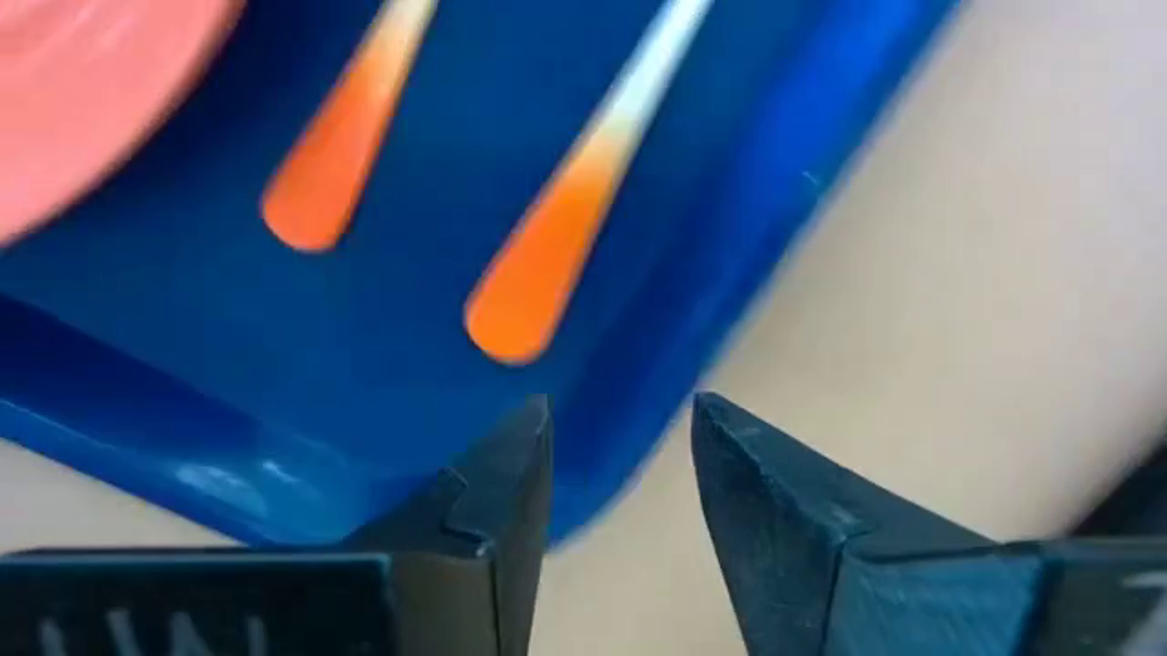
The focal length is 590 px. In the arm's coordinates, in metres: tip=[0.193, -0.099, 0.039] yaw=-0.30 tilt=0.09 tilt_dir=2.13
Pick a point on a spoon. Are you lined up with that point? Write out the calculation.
Spoon: at (318, 183)
Going straight down, the gripper lands at: (635, 336)
Error right in the picture ≈ -0.084 m
Error up in the picture ≈ 0.041 m
Picture right, in the arm's axes = (cos(yaw), sin(yaw)) = (cos(-0.30), sin(-0.30)) = (0.955, -0.296)
Picture up, in the arm's axes = (-sin(yaw), cos(yaw)) = (0.296, 0.955)
Move = error right * picture right + error up * picture up = -0.084 * (0.955, -0.296) + 0.041 * (0.296, 0.955) = (-0.068, 0.064) m
Goal = tip + move = (0.193, -0.099) + (-0.068, 0.064) = (0.125, -0.035) m
Distance to move = sqrt((-0.068)^2 + 0.064^2) = 0.093 m
Lined up (within 0.02 m)? 0.093 >= 0.02, so no
